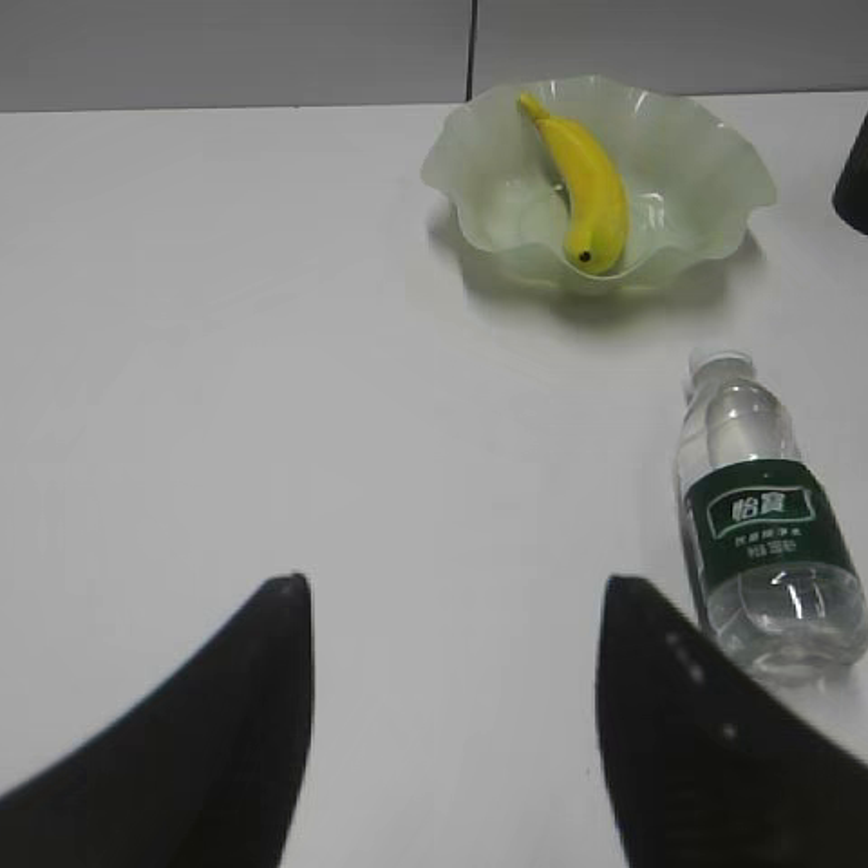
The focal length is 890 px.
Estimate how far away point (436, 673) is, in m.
0.374
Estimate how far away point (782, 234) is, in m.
0.592
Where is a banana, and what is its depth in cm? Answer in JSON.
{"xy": [601, 217], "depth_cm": 51.6}
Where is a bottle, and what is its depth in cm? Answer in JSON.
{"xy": [778, 588], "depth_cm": 35.3}
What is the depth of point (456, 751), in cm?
35.2
